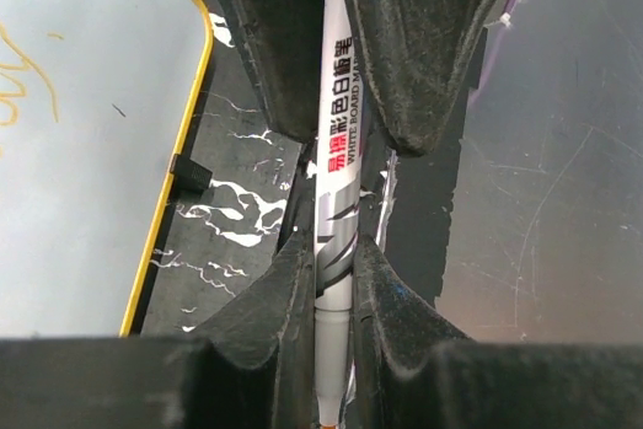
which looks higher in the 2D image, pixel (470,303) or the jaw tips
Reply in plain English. In the 2D image, the jaw tips appear higher than pixel (470,303).
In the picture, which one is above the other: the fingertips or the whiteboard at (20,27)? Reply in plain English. In the picture, the whiteboard at (20,27) is above the fingertips.
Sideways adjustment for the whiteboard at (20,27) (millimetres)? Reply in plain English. Measured left/right from the fingertips, the whiteboard at (20,27) sits 147 mm left.
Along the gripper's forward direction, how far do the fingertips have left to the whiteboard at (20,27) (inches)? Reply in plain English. The gripper's remaining advance to be level with the whiteboard at (20,27) is 5.0 in.
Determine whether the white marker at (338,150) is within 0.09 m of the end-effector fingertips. yes
